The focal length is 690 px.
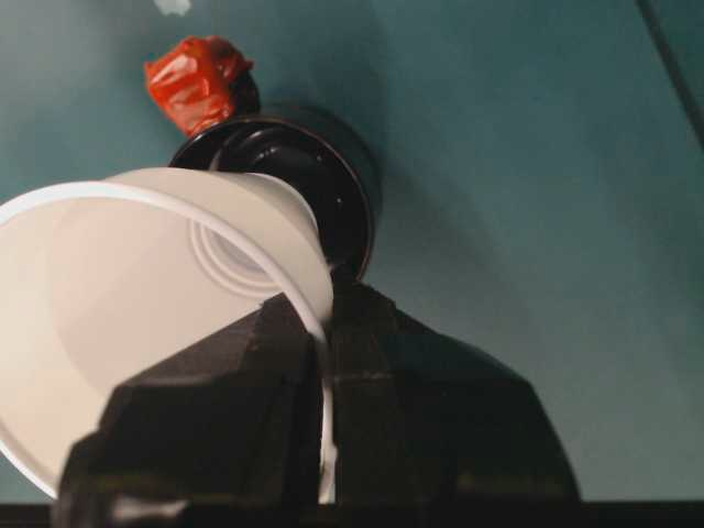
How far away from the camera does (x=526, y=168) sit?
10.58 inches

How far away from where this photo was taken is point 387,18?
255 millimetres

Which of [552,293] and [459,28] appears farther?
[552,293]

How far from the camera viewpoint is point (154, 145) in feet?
0.904

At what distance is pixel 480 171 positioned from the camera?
27.0cm

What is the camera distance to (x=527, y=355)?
295 mm

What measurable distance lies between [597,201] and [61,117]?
8.54 inches

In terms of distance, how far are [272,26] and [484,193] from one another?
0.103 metres

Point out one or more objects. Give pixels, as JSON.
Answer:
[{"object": "holder", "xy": [325, 182]}, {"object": "cup", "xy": [132, 296]}]

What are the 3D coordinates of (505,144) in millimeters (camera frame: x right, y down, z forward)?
(54, -59, 266)

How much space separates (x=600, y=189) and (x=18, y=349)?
8.54 inches

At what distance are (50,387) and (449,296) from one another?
0.183 meters

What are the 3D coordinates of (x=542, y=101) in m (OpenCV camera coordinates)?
(0.067, -0.074, 0.260)

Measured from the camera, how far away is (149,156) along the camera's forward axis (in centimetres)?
27.7

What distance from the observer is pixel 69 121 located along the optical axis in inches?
10.82

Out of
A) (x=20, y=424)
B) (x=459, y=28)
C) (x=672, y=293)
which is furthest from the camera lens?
(x=672, y=293)

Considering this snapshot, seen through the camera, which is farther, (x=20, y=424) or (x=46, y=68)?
(x=46, y=68)

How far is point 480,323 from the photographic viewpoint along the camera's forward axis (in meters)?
0.292
